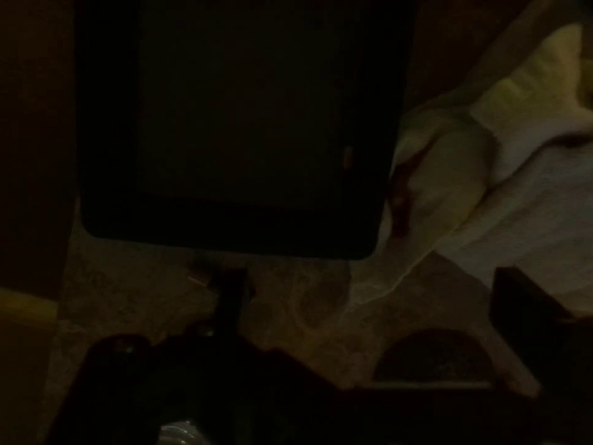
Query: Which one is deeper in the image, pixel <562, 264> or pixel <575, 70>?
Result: Pixel <562, 264>.
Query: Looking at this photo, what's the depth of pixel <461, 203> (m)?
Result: Approximately 0.259 m.
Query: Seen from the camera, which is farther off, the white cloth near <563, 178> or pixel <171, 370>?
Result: The white cloth near <563, 178>.
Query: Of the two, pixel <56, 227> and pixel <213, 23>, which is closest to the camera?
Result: Pixel <213, 23>.
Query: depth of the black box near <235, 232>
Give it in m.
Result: Approximately 0.271 m.
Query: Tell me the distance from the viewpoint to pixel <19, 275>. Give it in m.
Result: Approximately 0.882 m.
